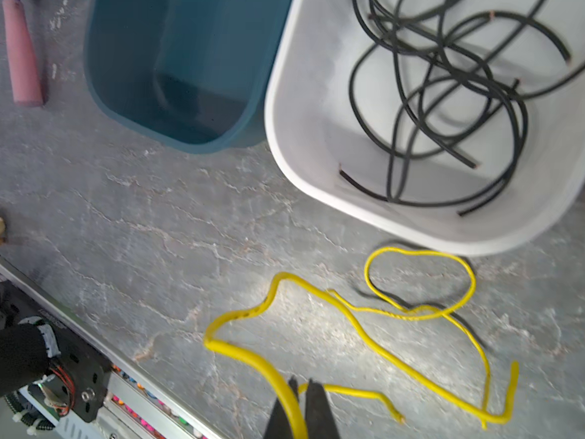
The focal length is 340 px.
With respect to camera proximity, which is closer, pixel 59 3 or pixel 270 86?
pixel 270 86

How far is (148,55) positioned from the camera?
0.300 metres

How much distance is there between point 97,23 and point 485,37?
0.279m

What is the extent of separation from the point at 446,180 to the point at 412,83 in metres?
0.066

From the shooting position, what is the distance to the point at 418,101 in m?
0.212

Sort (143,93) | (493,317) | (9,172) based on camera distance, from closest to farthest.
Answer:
(493,317) < (143,93) < (9,172)

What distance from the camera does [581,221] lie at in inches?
7.75

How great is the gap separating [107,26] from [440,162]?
0.886ft

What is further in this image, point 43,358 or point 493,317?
point 43,358

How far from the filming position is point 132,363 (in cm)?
35.8

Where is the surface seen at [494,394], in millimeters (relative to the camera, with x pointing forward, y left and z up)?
(222, -134, -108)

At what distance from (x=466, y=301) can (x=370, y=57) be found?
0.560ft

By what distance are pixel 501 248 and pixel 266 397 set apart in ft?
0.723

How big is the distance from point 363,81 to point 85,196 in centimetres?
31.1

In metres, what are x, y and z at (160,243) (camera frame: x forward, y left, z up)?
(0.329, 0.126, -0.021)

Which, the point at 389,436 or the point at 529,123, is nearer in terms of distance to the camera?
the point at 529,123

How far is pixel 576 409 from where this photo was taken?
8.05 inches

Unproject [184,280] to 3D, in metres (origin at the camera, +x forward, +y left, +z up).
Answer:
(0.320, 0.100, -0.053)

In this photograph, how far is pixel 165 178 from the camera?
12.68 inches

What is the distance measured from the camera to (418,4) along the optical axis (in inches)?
8.66

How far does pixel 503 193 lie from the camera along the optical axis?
19.8 cm

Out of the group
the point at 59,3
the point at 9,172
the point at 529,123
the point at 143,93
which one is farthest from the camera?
the point at 9,172

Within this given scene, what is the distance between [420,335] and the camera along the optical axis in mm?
238
